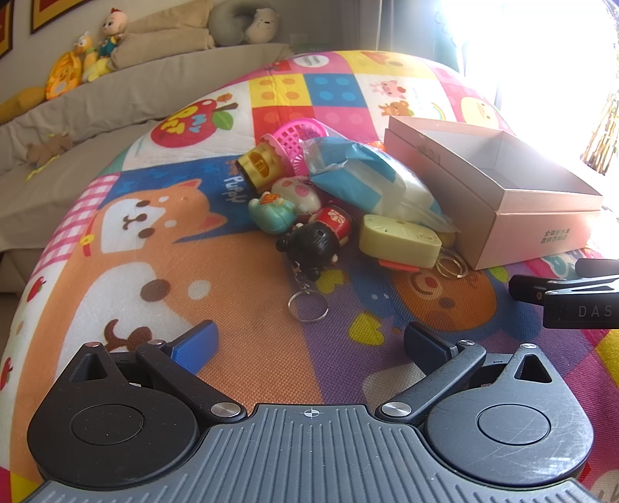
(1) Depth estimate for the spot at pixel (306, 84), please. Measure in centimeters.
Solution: 45.4cm
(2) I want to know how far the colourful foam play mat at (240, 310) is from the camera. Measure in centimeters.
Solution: 17.2cm
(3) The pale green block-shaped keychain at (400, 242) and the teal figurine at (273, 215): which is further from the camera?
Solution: the teal figurine
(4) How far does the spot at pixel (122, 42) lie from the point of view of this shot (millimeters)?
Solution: 831mm
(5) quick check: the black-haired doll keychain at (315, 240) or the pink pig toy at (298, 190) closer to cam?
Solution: the black-haired doll keychain
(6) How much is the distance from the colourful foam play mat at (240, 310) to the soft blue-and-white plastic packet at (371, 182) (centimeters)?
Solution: 12.8cm
